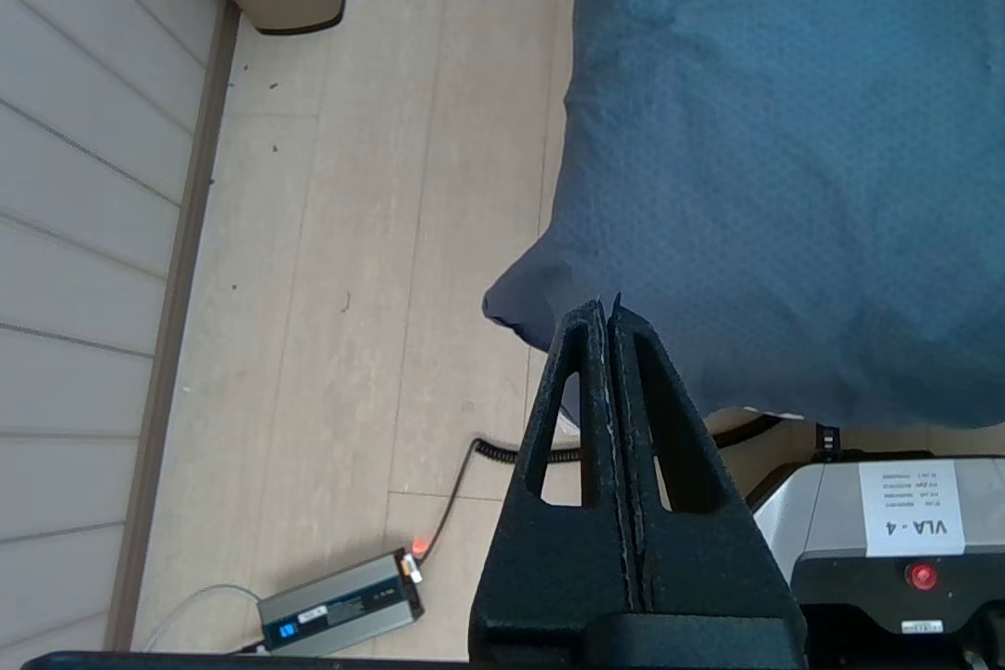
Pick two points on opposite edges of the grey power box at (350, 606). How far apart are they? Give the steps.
Physical span ≈ 23.8 cm
Opposite edges: (264, 638), (420, 581)
Span in pixels = √((420 - 264)² + (638 - 581)²) = 166 px
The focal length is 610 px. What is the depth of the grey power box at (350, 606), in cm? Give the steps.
Depth = focal length · physical span / span in pixels = 610 · 23.8 / 166 = 87.5 cm
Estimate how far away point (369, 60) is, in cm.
103.1
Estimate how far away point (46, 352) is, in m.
0.715
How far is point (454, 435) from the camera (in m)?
0.944
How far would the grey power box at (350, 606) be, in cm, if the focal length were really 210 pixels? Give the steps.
Depth = focal length · physical span / span in pixels = 210 · 23.8 / 166 = 30.1 cm
